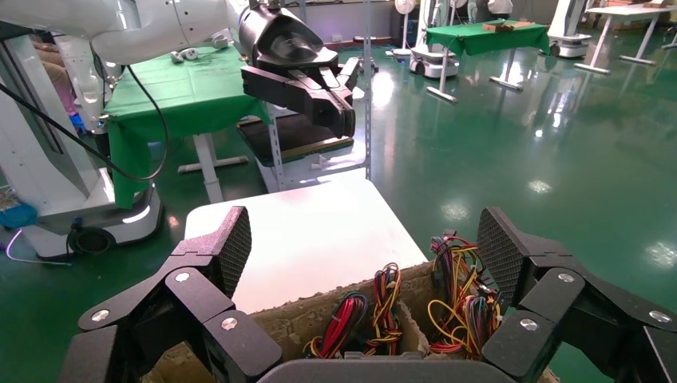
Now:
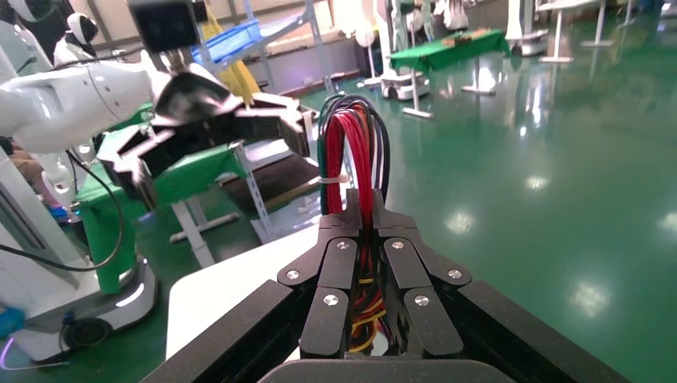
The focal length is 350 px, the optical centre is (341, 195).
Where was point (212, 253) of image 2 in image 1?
[221, 190]
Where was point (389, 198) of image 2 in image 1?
[396, 172]
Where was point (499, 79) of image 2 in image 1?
[528, 76]
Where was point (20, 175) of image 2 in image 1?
[46, 76]
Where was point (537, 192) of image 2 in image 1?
[538, 195]
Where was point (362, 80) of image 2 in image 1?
[392, 48]
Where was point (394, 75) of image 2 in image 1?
[426, 50]
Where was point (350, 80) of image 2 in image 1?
[379, 46]
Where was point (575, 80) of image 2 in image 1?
[604, 93]
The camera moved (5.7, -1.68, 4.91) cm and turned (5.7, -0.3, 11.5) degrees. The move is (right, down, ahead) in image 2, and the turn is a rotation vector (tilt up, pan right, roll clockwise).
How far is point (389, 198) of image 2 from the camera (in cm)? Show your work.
In image 1: (396, 172)
Lens distortion: small
With the camera's turn undone = (396, 172) rotated by (-5.7, 0.3, -11.5) degrees = (395, 196)
Shift in x = 395 - 389 = 6 px, too small to triangulate
Depth ≈ 250.1 cm
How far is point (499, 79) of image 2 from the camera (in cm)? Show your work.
In image 1: (528, 76)
Lens distortion: small
With the camera's turn undone = (528, 76) rotated by (-5.7, 0.3, -11.5) degrees = (501, 80)
Shift in x = 501 - 499 = 2 px, too small to triangulate
Depth ≈ 457.7 cm
